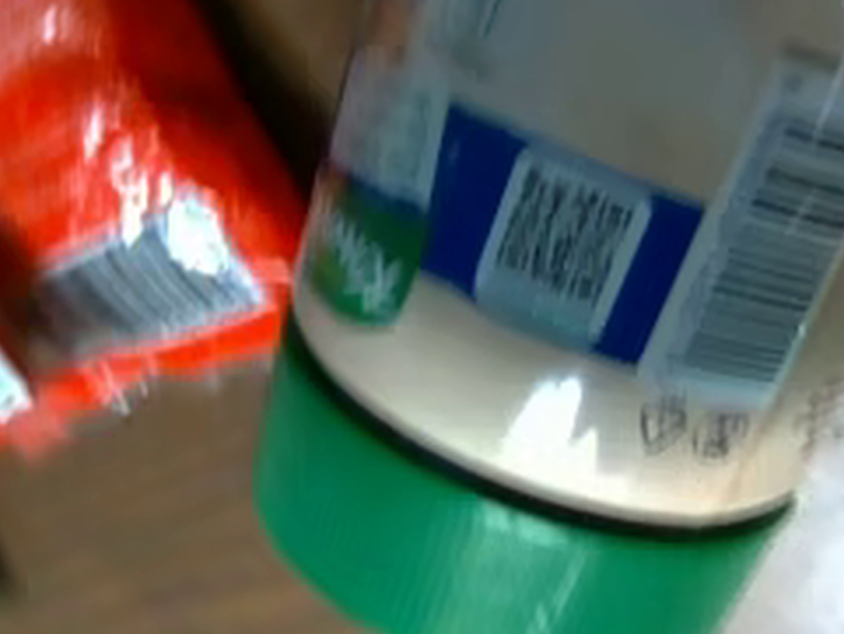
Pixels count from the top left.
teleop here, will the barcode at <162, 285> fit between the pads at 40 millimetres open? Yes.
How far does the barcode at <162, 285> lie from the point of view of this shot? 16.5 centimetres.
